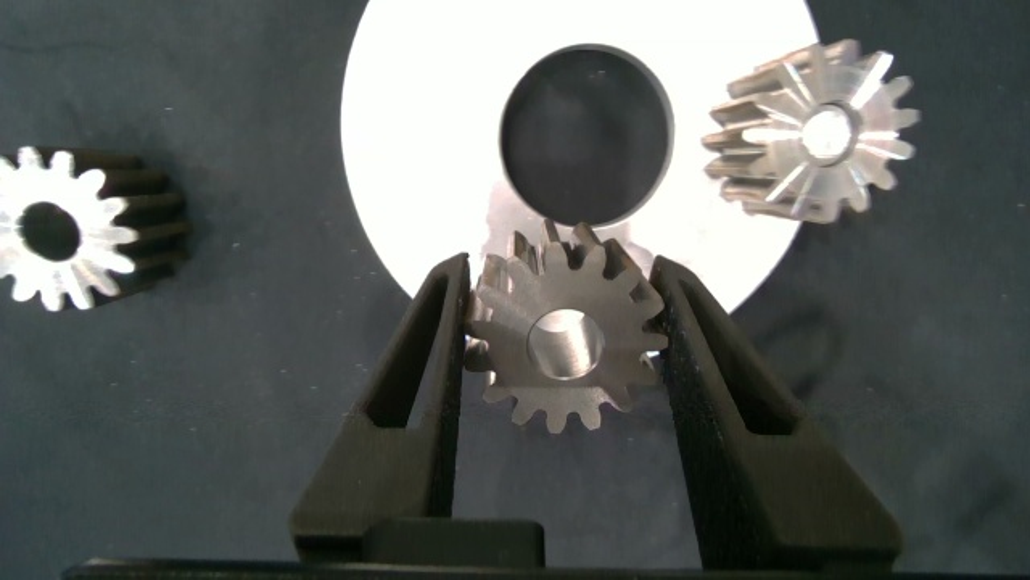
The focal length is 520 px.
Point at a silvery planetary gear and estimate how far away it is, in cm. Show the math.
Location: (94, 227)
Edges: (94, 152), (94, 305)
Size in the image = 305 - 152 = 153 px
Physical size ~ 4.0 cm
Depth = focal length * physical size / size in the image = 520 * 4.0 / 153 = 13.6 cm
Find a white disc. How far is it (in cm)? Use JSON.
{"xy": [444, 53], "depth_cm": 14.1}
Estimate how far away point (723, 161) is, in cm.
14.1
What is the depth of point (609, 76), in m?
0.148
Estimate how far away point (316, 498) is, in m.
0.068
